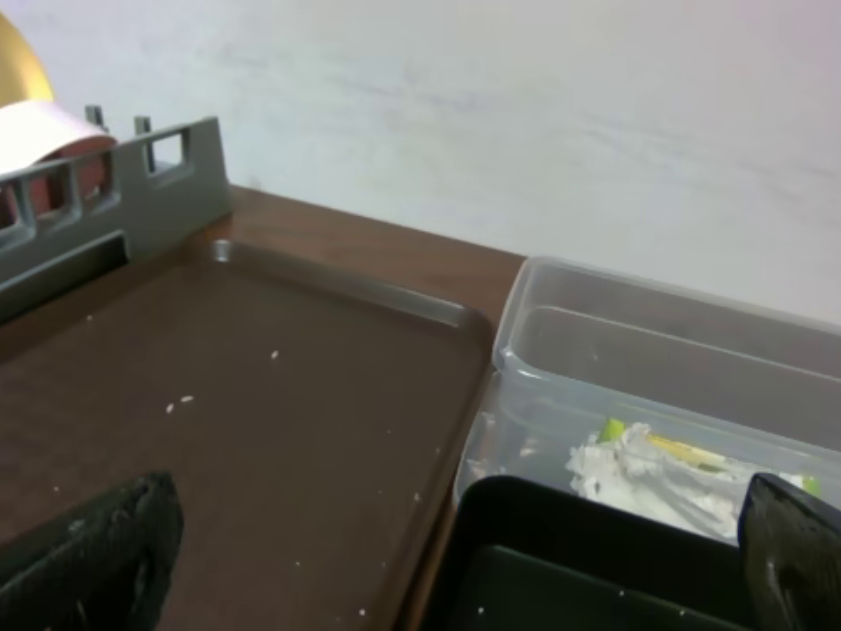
Query: Please report the left/right offset of the brown tray at 307,447 from the gripper. Measure in centimetres. Roughly is fine. Tell me briefly.
Result: About 8 cm to the left, I think.
Query: Tell me how much farther the gripper must advance to line up with the brown tray at 307,447. Measure in centimetres. Roughly is fine. Tell me briefly.
Result: Around 19 cm to go.
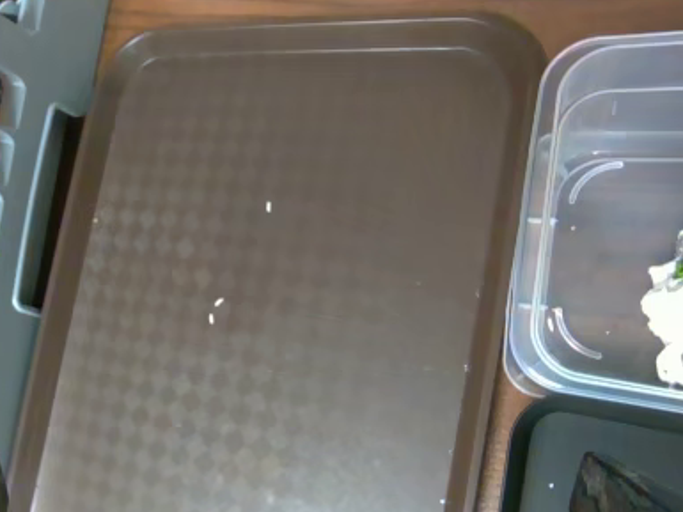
Query: Please report the left/right offset of the brown tray at 243,472 from the gripper. Measure in centimetres. Roughly is fine. Tell me briefly.
Result: About 2 cm to the left, I think.
Query: Tell me how much farther the gripper must advance to line up with the brown tray at 243,472. Measure in centimetres. Roughly is fine. Tell me briefly.
Result: Around 19 cm to go.
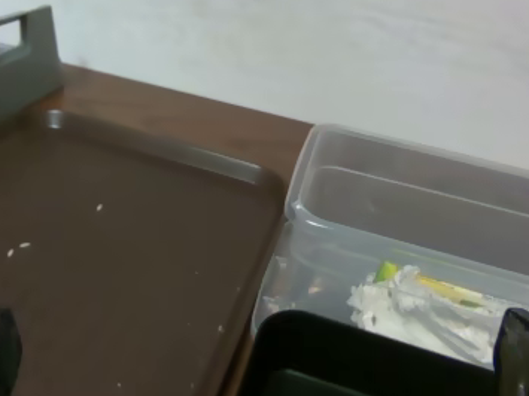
Query: Please report the left/right offset of the brown tray at 143,213 from the gripper. Measure in centimetres. Roughly is fine. Tell me briefly.
Result: About 9 cm to the left, I think.
Query: Tell me how much farther the gripper must advance to line up with the brown tray at 143,213. Measure in centimetres. Roughly is fine. Tell me briefly.
Result: Around 28 cm to go.
